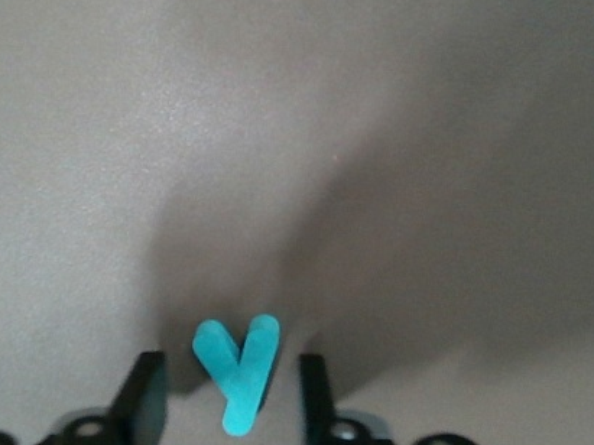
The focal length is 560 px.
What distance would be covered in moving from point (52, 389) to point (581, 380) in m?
0.154

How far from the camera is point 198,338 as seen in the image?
15.5 centimetres

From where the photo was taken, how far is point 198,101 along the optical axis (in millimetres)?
144

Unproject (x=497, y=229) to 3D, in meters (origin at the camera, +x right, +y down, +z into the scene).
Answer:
(0.053, 0.002, 0.150)

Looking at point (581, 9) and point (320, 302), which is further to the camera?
point (320, 302)

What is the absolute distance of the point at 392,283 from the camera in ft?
0.511

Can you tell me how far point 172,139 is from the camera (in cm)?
14.7

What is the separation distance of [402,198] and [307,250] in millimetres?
29

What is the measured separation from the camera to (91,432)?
117 mm

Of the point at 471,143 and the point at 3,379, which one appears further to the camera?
the point at 3,379

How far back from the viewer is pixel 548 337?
0.158 metres

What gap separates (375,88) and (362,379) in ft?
0.269

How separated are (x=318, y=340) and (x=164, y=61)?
0.287ft

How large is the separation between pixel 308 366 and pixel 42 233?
0.083m

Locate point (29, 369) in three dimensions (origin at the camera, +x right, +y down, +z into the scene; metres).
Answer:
(-0.081, 0.045, 0.169)

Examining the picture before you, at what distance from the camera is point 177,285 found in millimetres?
159

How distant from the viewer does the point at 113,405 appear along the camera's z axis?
0.429ft

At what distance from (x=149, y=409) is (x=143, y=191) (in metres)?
0.058

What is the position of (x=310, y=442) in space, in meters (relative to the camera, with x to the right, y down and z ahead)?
(0.003, 0.048, 0.125)

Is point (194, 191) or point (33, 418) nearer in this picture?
point (194, 191)

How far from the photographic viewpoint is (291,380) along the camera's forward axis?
0.166 m
